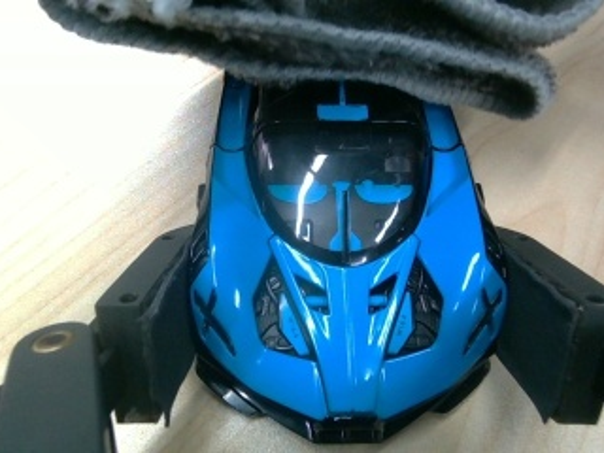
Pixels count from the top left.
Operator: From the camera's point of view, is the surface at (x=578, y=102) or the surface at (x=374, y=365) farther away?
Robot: The surface at (x=578, y=102).
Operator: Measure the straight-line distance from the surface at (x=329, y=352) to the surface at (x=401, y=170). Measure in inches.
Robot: About 1.6 inches.
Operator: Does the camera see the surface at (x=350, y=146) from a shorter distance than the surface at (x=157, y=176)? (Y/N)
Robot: Y.
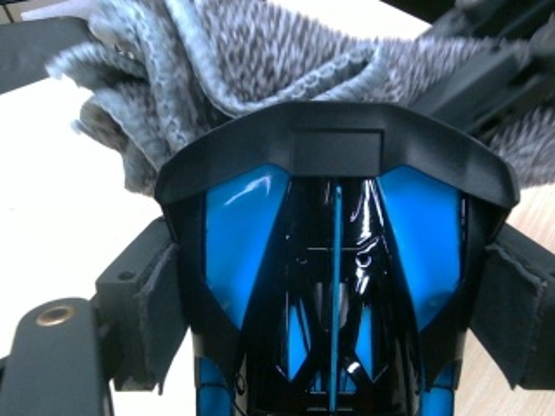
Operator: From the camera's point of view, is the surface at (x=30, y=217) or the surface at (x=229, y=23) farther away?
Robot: The surface at (x=30, y=217).
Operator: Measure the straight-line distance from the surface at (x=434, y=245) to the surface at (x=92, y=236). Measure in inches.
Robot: About 9.1 inches.
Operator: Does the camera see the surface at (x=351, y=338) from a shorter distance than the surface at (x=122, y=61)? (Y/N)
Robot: Y.
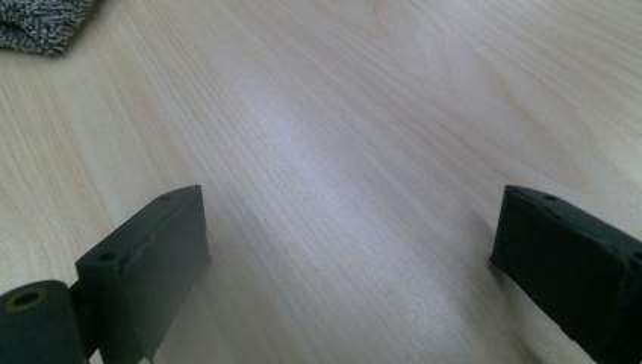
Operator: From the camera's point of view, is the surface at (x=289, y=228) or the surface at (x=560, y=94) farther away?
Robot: The surface at (x=560, y=94).
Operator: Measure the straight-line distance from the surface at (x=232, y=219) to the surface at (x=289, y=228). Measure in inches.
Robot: About 0.8 inches.
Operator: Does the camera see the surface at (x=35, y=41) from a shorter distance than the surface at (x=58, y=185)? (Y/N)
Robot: N.
